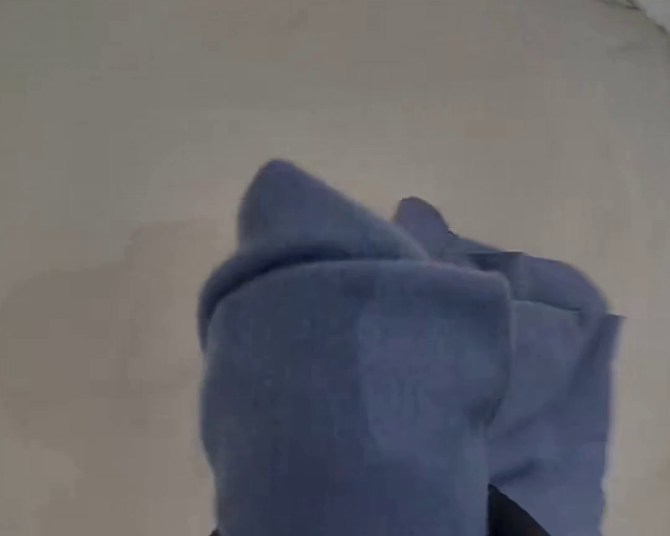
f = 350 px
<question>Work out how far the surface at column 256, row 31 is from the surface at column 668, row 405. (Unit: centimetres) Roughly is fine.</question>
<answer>48 centimetres</answer>
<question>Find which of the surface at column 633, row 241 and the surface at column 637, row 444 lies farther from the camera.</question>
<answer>the surface at column 633, row 241</answer>
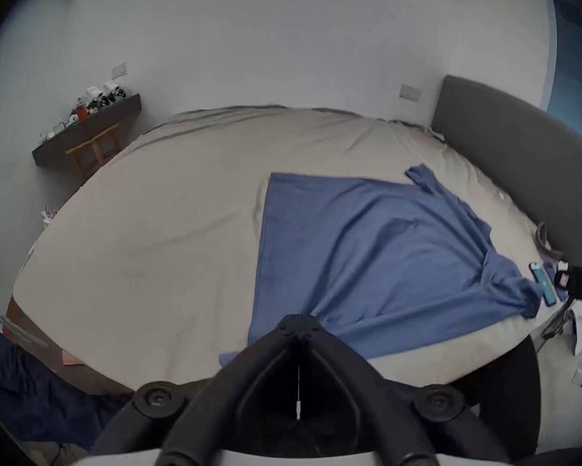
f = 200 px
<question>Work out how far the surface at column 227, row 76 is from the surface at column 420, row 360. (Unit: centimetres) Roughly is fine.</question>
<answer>160 centimetres</answer>
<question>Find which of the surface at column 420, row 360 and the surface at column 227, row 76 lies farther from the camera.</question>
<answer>the surface at column 227, row 76</answer>
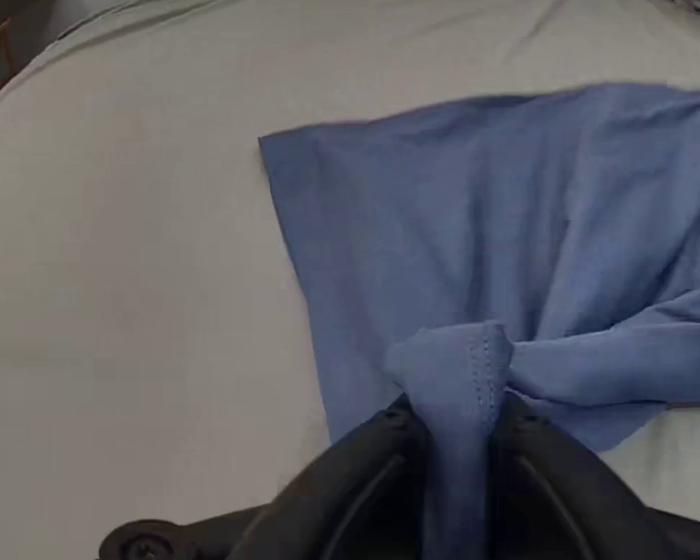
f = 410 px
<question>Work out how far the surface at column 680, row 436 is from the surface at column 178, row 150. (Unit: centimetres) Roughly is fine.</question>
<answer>45 centimetres</answer>
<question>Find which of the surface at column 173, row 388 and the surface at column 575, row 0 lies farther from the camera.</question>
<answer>the surface at column 575, row 0</answer>
